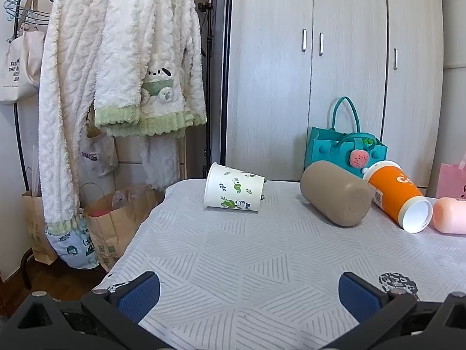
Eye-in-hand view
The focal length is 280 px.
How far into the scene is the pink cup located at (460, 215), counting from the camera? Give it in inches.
13.8
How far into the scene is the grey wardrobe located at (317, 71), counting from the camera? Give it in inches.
38.8
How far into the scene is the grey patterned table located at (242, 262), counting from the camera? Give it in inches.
11.6
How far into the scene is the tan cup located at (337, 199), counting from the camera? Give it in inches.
14.2
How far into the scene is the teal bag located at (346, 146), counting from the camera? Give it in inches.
35.6
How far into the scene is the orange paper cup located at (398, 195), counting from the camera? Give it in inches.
15.1
